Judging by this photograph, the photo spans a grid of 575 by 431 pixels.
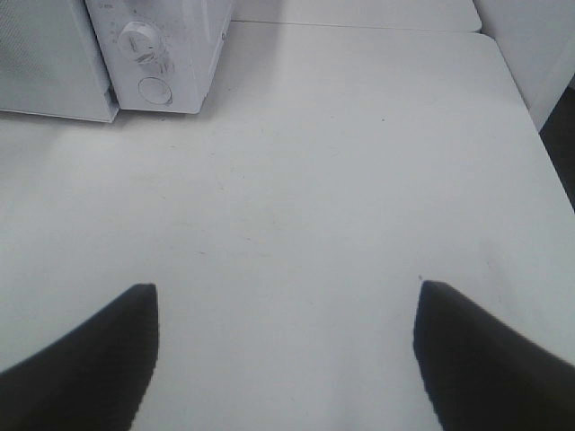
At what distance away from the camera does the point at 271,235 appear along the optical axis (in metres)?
0.428

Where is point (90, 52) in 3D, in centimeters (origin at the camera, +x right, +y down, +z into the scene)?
(-20.4, -15.1, 47.0)

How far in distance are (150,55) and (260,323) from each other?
0.922ft

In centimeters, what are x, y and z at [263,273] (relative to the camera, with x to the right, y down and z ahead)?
(-2.1, 6.7, 40.0)

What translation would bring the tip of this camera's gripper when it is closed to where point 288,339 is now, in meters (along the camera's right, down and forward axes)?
(0.001, 0.082, 0.239)

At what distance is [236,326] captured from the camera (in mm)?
366

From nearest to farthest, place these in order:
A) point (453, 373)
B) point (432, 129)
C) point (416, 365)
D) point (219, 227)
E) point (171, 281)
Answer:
point (453, 373), point (416, 365), point (171, 281), point (219, 227), point (432, 129)

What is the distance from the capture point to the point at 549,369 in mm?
77

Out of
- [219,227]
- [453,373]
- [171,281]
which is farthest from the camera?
[219,227]

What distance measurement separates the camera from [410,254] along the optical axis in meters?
0.417

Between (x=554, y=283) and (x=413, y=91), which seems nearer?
(x=554, y=283)

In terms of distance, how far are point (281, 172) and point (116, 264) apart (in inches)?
7.43

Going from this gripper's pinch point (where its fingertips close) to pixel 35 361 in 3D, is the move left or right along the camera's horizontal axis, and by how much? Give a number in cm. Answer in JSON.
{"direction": "left", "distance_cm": 4.4}

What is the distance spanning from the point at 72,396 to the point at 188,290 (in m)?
0.322

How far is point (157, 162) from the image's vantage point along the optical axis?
490 millimetres

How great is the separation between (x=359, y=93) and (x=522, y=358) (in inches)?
20.94

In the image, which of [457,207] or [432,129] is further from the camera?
[432,129]

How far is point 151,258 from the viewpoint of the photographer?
409mm

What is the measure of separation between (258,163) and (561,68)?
380mm

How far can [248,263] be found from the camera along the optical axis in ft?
1.334

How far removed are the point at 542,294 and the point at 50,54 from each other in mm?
530

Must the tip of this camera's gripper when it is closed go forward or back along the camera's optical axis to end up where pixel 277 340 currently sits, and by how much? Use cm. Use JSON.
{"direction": "forward", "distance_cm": 23.9}

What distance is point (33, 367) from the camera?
0.253ft

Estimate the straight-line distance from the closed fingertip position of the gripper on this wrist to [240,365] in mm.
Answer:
248

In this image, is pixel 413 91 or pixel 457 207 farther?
pixel 413 91

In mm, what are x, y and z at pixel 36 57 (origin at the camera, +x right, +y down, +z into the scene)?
(-264, -149, 477)

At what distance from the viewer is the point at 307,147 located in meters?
0.513
